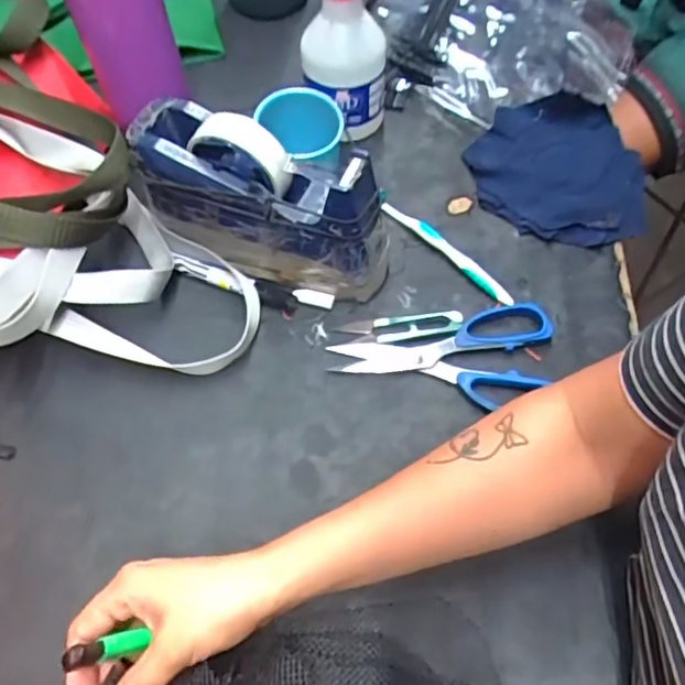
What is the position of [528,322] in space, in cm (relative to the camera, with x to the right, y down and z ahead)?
(15.2, -1.7, 51.1)

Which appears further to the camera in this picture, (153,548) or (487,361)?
(487,361)

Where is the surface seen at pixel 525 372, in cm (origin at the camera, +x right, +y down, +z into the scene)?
(14.1, 2.3, 48.0)

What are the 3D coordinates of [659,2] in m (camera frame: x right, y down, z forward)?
(0.477, -0.512, 0.938)

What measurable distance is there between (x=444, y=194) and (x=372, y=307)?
5.67 inches

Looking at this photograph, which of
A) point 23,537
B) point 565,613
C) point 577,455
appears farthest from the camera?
point 23,537

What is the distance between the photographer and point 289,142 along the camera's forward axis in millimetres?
580

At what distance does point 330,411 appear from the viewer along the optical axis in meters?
0.474

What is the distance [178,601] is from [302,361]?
212 mm

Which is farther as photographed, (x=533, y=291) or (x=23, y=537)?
(x=533, y=291)

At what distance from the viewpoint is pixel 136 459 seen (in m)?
0.459

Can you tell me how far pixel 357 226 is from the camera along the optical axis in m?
0.459

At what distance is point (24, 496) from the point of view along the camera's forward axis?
449 mm

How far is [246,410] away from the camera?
47.4 cm

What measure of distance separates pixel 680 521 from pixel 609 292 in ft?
0.970

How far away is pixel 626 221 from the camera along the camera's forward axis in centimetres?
55.3

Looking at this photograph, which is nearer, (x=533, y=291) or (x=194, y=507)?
(x=194, y=507)

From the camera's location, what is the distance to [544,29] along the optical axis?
0.670 m

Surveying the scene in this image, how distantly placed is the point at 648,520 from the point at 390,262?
31.7 centimetres

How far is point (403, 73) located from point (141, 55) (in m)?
0.266

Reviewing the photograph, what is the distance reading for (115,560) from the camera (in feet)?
1.417

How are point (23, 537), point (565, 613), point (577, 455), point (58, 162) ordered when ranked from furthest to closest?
point (58, 162), point (23, 537), point (565, 613), point (577, 455)

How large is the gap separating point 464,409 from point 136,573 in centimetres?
25.4
